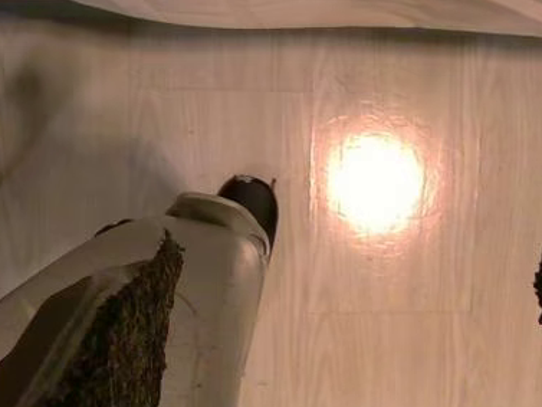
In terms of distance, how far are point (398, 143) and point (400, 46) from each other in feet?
0.337

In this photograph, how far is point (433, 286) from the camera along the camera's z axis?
2.135ft

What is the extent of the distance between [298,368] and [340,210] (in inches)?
7.50

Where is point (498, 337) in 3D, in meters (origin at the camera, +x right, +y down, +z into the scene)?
(0.268, 0.158, 0.657)

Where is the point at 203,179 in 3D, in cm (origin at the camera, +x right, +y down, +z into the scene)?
(-7.3, -2.6, 63.1)

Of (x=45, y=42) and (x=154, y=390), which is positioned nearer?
(x=154, y=390)

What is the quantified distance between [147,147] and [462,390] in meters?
0.459

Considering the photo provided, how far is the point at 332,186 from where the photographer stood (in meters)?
0.635

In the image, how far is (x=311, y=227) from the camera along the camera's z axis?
640 mm

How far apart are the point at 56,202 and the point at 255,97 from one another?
0.242 m

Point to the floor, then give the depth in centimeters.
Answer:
[419,389], 66.5 centimeters

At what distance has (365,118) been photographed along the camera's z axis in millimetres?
627

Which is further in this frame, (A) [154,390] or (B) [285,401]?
(B) [285,401]

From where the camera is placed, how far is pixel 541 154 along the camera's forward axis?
63.8 centimetres

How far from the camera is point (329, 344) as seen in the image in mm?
657

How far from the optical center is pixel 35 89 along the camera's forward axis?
618 millimetres

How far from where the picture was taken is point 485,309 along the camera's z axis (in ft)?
2.146

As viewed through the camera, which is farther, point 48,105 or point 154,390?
point 48,105
